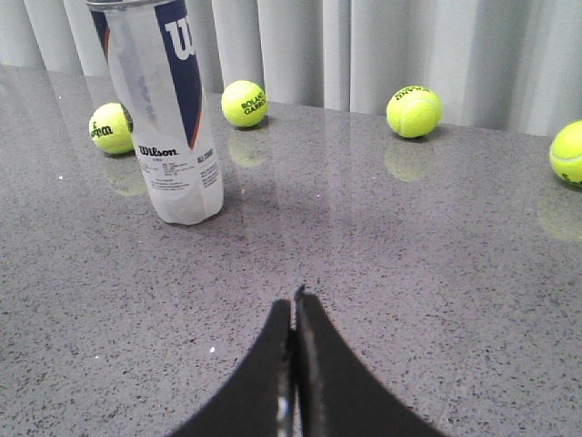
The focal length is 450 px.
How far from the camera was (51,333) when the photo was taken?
1.089 ft

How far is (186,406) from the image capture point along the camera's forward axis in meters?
0.272

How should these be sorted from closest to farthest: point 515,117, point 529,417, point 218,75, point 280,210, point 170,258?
point 529,417 → point 170,258 → point 280,210 → point 515,117 → point 218,75

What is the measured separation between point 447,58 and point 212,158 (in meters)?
0.374

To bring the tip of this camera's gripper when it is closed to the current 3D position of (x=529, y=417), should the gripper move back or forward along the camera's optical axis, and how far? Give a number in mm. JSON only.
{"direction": "forward", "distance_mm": 137}

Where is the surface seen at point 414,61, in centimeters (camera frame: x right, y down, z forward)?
(18.2, -21.1, 65.0)

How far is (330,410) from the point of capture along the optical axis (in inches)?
2.63

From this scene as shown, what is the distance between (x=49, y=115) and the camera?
77.9 cm

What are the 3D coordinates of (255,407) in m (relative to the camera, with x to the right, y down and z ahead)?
(-0.005, 0.030, 0.068)

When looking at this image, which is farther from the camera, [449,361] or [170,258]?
[170,258]

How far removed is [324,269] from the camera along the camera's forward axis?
0.377m

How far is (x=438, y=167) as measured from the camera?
20.83 inches

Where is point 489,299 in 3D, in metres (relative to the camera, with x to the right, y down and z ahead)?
(0.150, 0.068, 0.336)

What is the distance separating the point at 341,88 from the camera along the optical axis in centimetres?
70.6

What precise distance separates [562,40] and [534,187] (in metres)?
0.199

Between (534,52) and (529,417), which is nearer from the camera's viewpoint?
(529,417)

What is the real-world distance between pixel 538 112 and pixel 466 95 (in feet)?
0.306

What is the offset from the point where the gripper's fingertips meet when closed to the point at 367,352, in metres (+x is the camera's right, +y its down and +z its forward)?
(0.050, 0.064, 0.183)

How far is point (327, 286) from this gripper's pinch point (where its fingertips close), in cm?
24.5

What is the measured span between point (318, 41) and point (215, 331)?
531 mm

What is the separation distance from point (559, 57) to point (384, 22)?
8.84 inches

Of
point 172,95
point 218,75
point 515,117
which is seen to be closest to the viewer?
point 172,95

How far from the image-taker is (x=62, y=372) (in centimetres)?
30.0

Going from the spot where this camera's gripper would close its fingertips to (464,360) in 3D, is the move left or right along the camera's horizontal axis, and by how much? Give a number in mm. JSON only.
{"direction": "right", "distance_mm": 110}

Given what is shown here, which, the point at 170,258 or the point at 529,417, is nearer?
the point at 529,417

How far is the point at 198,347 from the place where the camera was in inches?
12.27

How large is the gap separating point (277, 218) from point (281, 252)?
5.8cm
